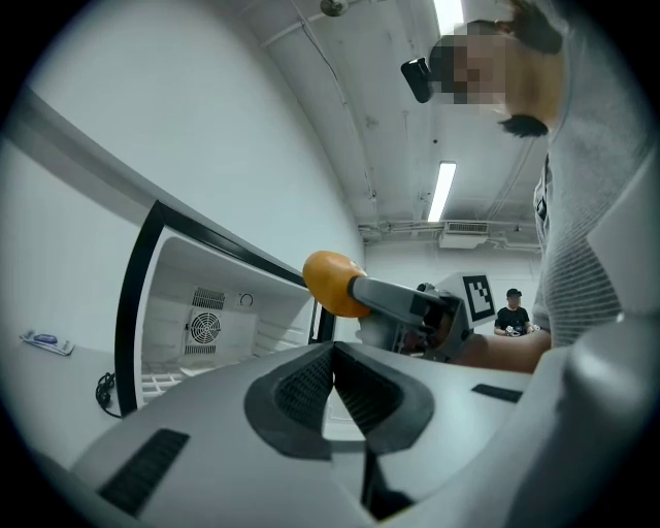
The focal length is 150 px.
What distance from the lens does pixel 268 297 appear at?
1.603 ft

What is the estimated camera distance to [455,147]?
1.585 meters

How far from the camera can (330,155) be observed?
201.9 centimetres

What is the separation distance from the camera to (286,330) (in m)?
0.430

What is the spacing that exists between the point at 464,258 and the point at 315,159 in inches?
153.01

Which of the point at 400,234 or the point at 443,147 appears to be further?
the point at 400,234

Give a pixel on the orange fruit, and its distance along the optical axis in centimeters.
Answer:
[331,285], 15.2 centimeters

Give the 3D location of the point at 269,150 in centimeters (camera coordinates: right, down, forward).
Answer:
(-49.4, -92.5, 105.2)

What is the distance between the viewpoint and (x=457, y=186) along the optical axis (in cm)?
213.1

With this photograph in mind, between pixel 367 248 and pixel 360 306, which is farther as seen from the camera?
pixel 367 248

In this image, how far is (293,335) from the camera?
419 mm

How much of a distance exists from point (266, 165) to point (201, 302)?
3.734ft

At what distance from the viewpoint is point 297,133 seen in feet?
4.441

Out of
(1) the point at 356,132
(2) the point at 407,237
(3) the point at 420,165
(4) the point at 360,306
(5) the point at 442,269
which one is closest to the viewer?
(4) the point at 360,306

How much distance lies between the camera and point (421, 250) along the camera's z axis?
11.631ft

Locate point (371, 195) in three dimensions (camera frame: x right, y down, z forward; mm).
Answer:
(672, -1118, 2380)

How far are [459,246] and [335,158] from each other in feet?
11.123

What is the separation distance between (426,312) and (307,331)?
348 millimetres
